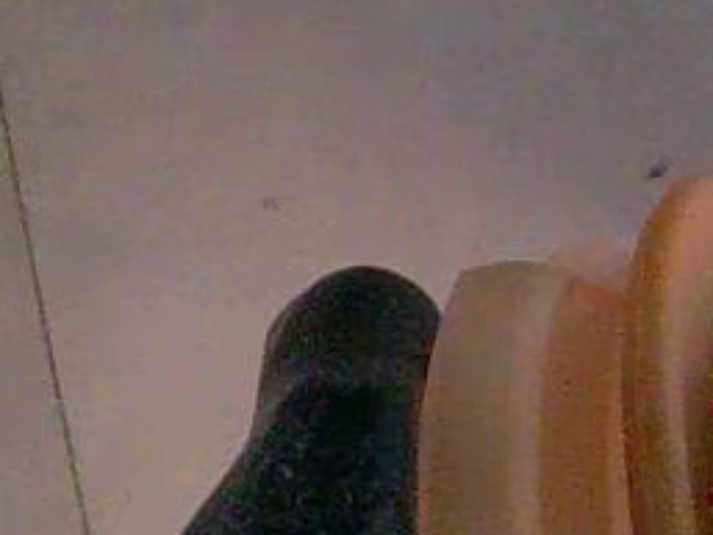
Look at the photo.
Q: Depth to the spot at pixel (x=678, y=342), please. Answer in a sentence.
A: From the lens, the spot at pixel (x=678, y=342) is about 7.8 centimeters away.
Q: In terms of depth, which comes first from the camera: the spot at pixel (x=123, y=286) or the spot at pixel (x=645, y=336)? Answer in a sentence.
A: The nearer to the camera, of the spot at pixel (x=123, y=286) and the spot at pixel (x=645, y=336), is the spot at pixel (x=645, y=336).
Q: I want the one farther from the camera, the spot at pixel (x=442, y=59) or the spot at pixel (x=606, y=378). Answer in a sentence.
A: Comparing how far the spot at pixel (x=442, y=59) and the spot at pixel (x=606, y=378) are from the camera, the farther is the spot at pixel (x=442, y=59).
Q: Checking: how far is the spot at pixel (x=142, y=431) from my camera right now? Answer in a sentence.
A: From the look of it, the spot at pixel (x=142, y=431) is 64.9 centimeters from the camera.
Q: distance from camera to the spot at pixel (x=672, y=139)? Answer in a sentence.
A: From the viewpoint of this photo, the spot at pixel (x=672, y=139) is 67.7 centimeters away.
